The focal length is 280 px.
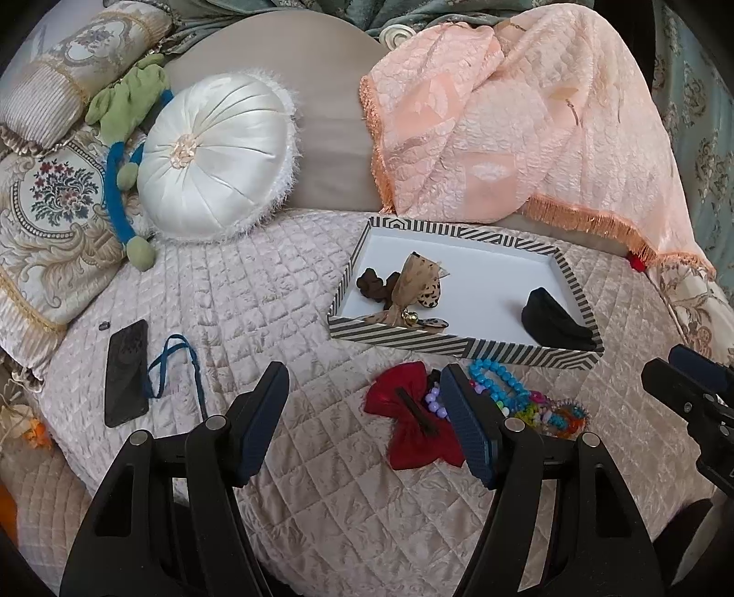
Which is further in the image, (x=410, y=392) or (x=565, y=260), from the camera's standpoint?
(x=565, y=260)

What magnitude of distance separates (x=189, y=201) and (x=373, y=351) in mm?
419

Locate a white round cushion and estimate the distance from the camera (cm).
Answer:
(216, 155), 40.5 cm

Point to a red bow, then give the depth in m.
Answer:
[412,413], 0.223 m

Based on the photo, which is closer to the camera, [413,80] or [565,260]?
[565,260]

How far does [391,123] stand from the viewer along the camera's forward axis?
0.434 m

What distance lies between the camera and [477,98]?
0.407 m

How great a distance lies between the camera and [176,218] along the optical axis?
0.433 meters

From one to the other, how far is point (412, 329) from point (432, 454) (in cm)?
12.1

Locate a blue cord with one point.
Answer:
(197, 369)

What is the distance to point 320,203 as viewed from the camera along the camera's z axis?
604 millimetres

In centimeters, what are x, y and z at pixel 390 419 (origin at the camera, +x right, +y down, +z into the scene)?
(2.4, 10.7, 24.1)

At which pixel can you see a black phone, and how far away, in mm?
(125, 371), 257 mm

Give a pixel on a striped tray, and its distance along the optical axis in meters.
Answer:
(464, 346), 0.273 meters

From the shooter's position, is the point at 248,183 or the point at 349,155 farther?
the point at 349,155

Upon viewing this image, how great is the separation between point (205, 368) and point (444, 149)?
1.659 feet

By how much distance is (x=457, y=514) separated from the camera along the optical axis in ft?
0.561

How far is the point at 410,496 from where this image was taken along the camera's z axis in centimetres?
18.7

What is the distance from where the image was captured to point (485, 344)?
0.263 m

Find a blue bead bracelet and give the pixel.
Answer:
[497, 383]

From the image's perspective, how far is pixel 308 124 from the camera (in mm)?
493

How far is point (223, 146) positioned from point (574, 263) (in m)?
0.678

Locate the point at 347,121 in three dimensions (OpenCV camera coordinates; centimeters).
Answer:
(-3.3, -35.7, 48.3)
